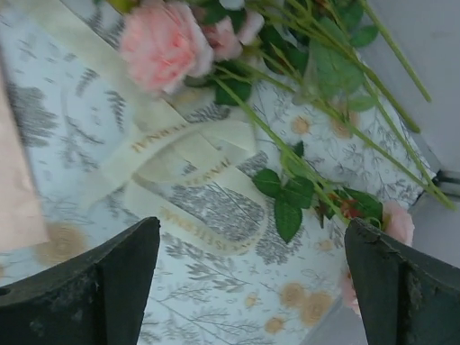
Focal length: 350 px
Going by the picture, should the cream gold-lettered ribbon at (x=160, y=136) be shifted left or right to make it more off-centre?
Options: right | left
left
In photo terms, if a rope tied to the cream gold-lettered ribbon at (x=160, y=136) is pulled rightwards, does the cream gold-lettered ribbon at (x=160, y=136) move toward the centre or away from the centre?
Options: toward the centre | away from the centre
toward the centre
